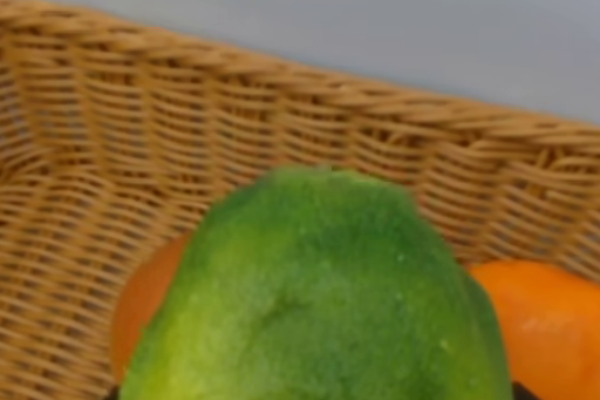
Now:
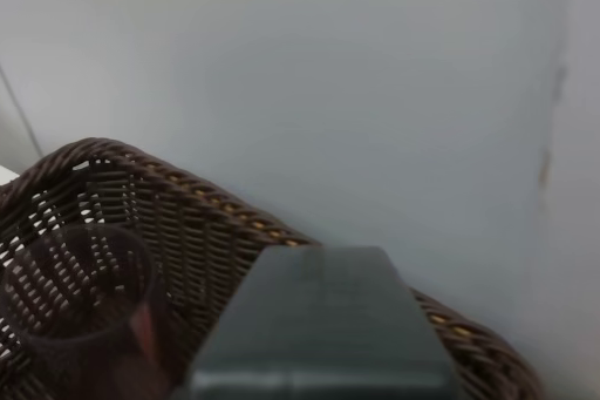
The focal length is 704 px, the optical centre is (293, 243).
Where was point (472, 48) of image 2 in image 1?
out of view
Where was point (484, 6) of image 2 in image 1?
out of view
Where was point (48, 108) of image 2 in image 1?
out of view
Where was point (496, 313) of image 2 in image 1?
out of view
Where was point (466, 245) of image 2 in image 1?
out of view
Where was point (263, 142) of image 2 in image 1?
out of view
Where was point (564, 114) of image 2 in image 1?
out of view
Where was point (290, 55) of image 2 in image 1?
out of view
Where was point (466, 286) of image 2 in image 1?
out of view
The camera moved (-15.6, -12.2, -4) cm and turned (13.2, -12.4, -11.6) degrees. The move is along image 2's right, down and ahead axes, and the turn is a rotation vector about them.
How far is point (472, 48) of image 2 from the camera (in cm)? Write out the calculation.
In image 1: out of view, so can't triangulate
Estimated depth ≈ 25.7 cm
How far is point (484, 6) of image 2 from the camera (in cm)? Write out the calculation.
In image 1: out of view, so can't triangulate
Estimated depth ≈ 24.3 cm
